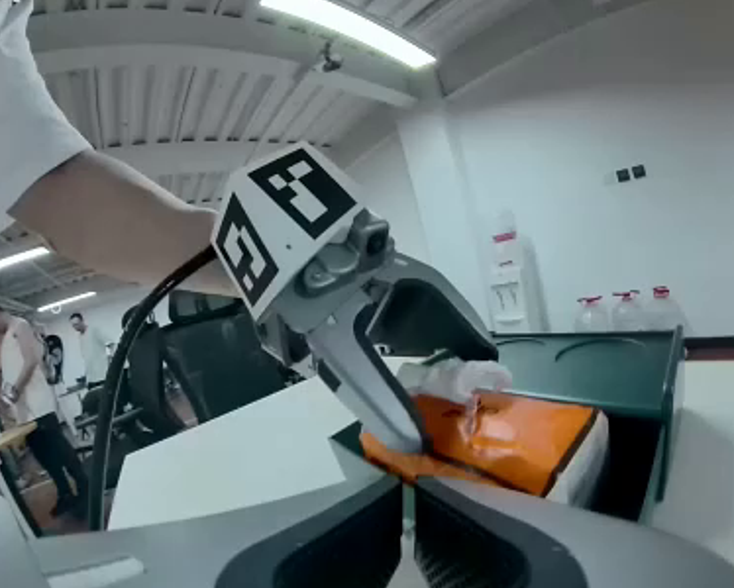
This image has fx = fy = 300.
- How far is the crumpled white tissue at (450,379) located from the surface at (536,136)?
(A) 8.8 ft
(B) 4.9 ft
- A
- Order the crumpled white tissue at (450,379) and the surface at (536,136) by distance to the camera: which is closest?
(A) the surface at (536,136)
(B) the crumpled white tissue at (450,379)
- B
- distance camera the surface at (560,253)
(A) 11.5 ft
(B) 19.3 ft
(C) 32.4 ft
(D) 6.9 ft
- D
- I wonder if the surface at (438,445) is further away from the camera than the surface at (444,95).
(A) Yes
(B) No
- B
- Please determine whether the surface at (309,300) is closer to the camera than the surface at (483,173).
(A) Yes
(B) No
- A
